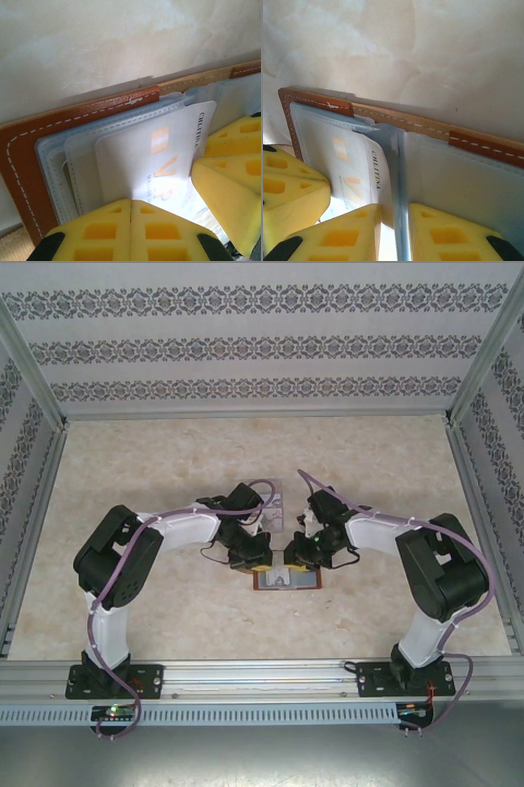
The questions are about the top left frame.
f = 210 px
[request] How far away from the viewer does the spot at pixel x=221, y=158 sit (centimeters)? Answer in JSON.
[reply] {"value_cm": 9.8}
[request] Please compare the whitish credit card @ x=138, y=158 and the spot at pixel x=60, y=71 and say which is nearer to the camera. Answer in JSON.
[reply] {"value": "spot at pixel x=60, y=71"}
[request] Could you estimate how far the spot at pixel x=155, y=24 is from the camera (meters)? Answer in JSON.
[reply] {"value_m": 0.072}
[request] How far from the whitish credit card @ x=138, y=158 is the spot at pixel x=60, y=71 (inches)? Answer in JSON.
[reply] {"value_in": 1.7}
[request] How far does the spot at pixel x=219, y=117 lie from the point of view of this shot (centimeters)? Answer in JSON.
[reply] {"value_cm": 11.5}
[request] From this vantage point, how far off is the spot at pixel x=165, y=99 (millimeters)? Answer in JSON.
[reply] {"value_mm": 86}
